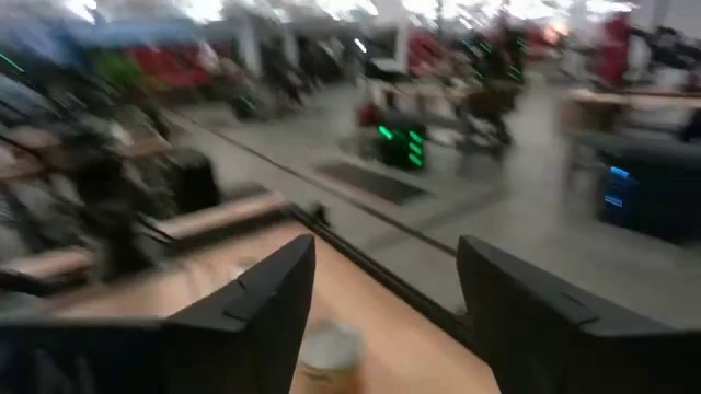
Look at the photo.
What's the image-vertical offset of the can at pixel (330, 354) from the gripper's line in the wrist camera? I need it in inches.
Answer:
It's 8.4 inches down.
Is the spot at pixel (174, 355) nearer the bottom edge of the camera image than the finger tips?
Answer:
Yes.
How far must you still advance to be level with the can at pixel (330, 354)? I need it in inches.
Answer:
7.0 inches in the pointing direction.
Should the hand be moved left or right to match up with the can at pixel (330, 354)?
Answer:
Should be left.
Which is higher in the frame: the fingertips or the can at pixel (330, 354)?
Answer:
In the frame, the fingertips appear higher than the can at pixel (330, 354).
